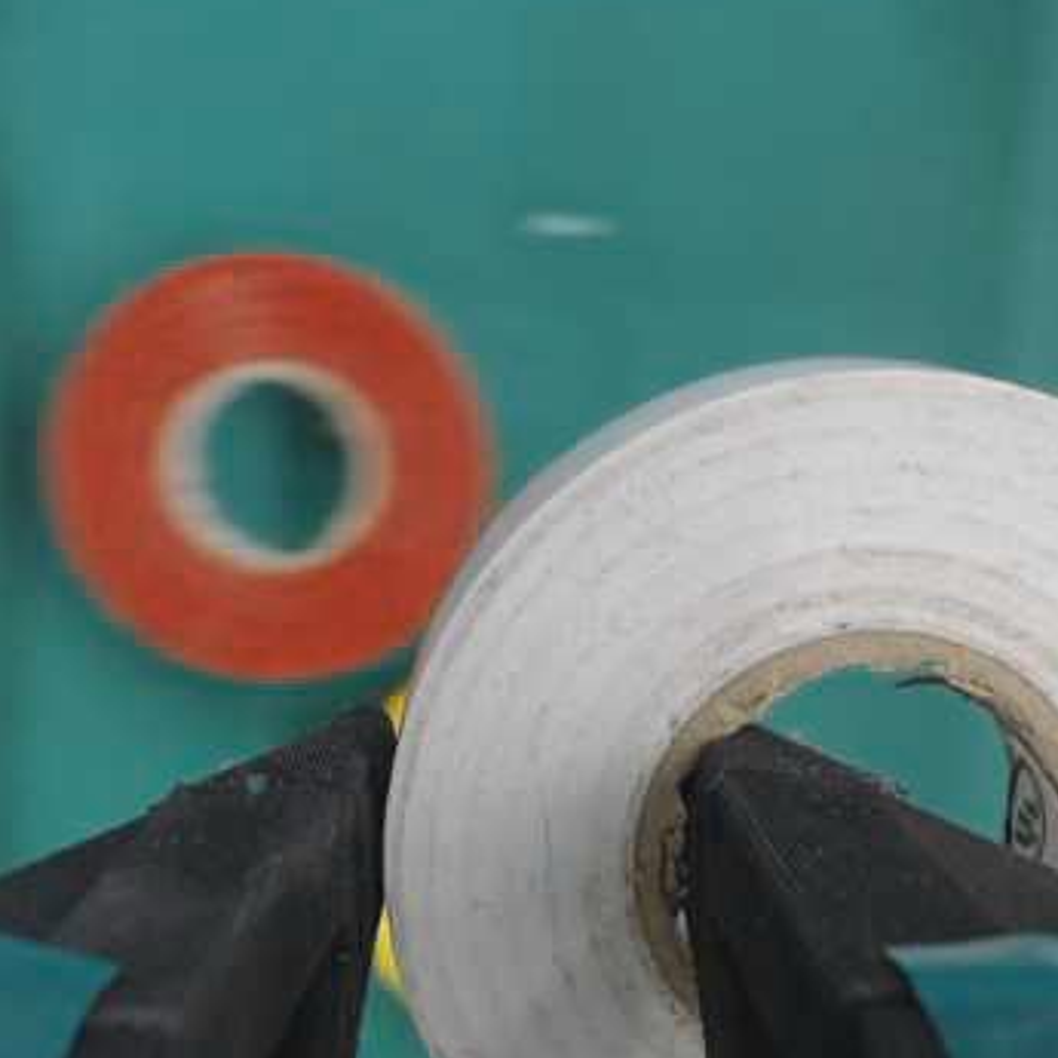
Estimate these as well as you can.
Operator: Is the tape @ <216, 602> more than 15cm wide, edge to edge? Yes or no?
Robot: No
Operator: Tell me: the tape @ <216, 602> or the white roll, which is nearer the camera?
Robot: The white roll
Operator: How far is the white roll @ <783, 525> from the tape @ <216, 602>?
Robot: 21.5cm
